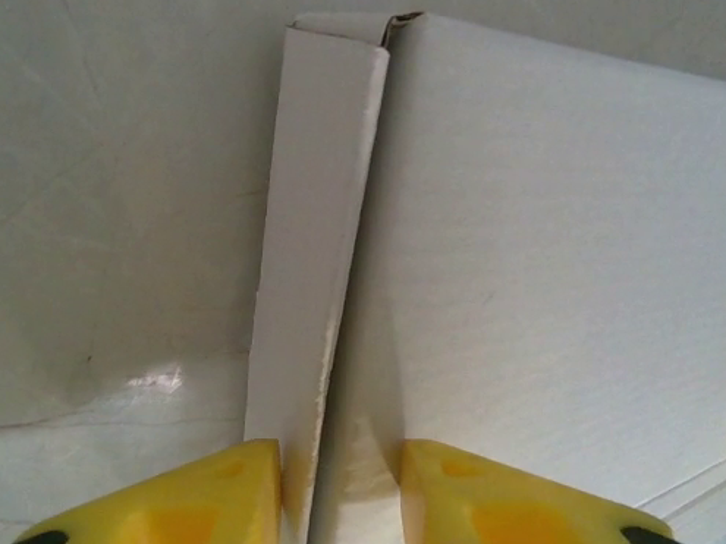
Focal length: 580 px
Which of the spot at (219, 214) or the spot at (581, 447) is the shorter distance from the camera?

spot at (219, 214)

The spot at (525, 132) is further than the spot at (34, 538) by how much, in cm? Roughly is fine.

2

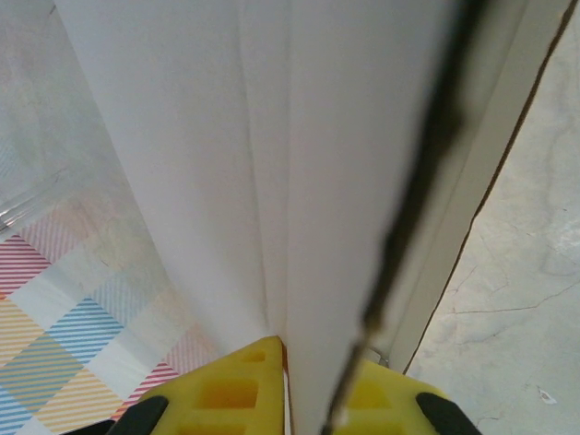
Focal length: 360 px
Which of the spot at (384, 382) or the spot at (191, 212) is the shorter distance from the camera?

spot at (384, 382)

The spot at (63, 71) is further than the spot at (553, 270) by how much, in cm? Roughly is fine.

9

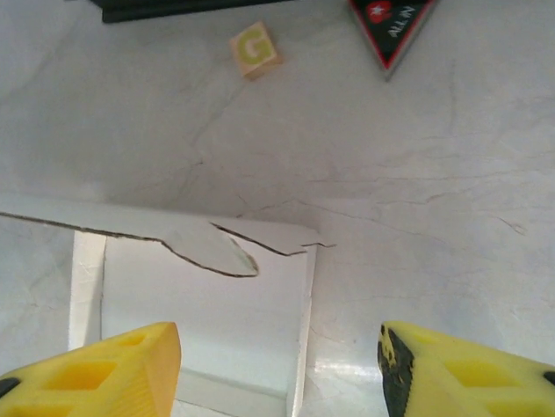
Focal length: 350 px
The spot at (99, 332) is further than the spot at (319, 301) by how much, in cm? Roughly is fine.

7

